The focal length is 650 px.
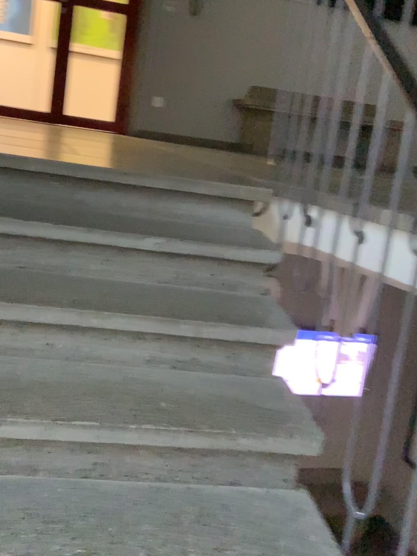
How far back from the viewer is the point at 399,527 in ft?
4.19

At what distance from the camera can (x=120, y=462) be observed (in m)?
1.55

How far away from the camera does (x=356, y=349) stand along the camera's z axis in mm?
1598

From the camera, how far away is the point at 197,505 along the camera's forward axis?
1.51m

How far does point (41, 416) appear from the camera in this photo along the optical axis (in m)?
1.49

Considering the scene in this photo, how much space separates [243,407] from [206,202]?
88 centimetres

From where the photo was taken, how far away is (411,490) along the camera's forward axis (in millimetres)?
1157

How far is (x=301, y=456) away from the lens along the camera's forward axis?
154 centimetres

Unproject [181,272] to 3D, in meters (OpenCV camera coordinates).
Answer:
(-0.08, -0.02, 2.05)

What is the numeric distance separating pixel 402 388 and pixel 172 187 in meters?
1.28

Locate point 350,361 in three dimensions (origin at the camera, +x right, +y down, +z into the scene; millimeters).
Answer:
(340, 200, 1591)

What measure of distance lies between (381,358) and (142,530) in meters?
0.61

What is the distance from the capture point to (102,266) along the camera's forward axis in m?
2.01

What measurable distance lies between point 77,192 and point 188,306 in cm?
63

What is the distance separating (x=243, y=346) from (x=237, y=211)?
62cm

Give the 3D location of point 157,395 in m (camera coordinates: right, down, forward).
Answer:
(-0.13, 0.29, 1.67)

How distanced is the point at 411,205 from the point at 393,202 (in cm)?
36

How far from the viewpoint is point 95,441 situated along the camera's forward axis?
1511 mm
